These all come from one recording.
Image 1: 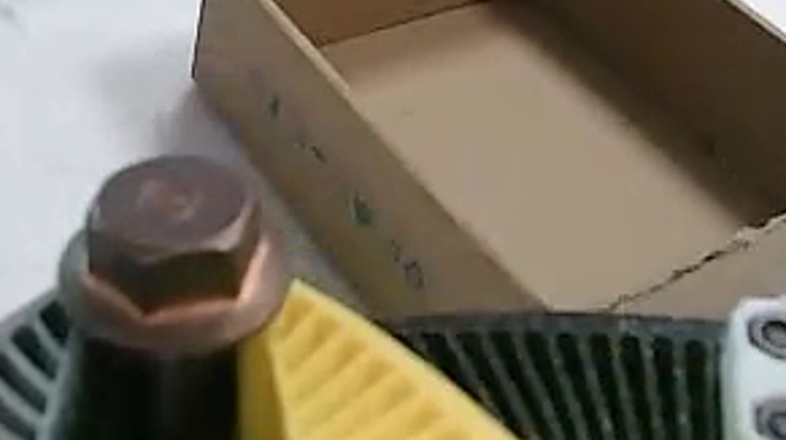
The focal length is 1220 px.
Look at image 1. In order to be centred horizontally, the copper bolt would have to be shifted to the right.
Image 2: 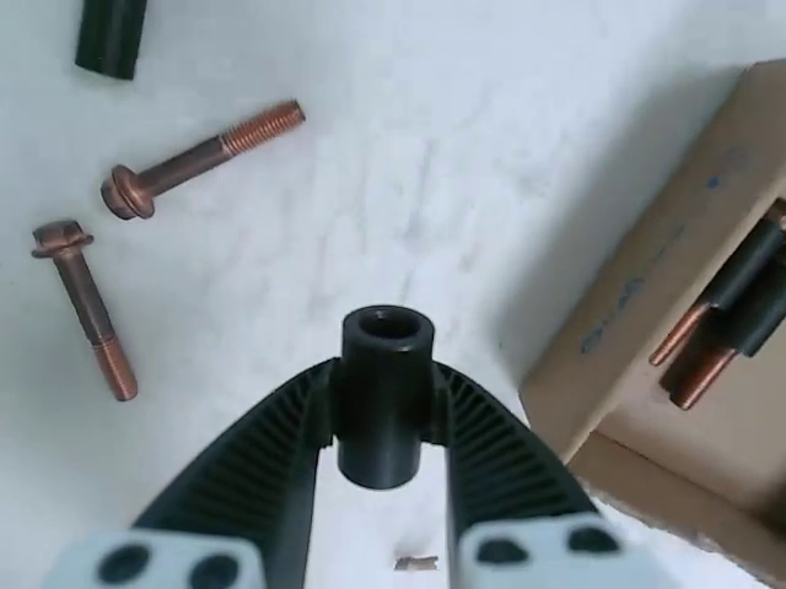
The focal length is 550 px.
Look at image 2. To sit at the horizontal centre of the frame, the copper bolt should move right.
